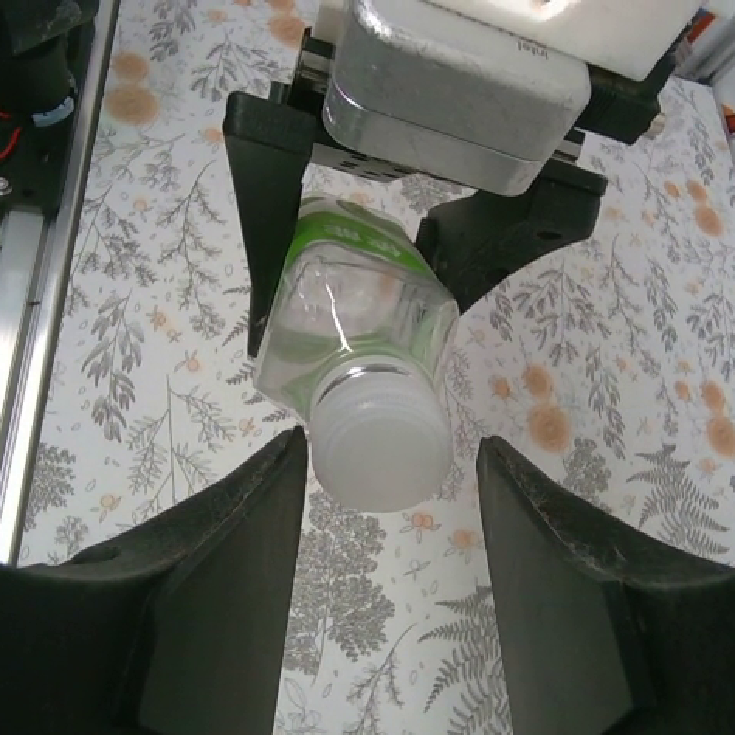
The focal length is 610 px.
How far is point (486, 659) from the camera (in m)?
0.43
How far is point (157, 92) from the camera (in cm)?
51.0
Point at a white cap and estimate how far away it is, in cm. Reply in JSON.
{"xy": [380, 427], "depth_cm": 13.3}
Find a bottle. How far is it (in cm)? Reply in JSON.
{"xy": [362, 321], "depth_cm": 16.3}
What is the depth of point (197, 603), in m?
0.07
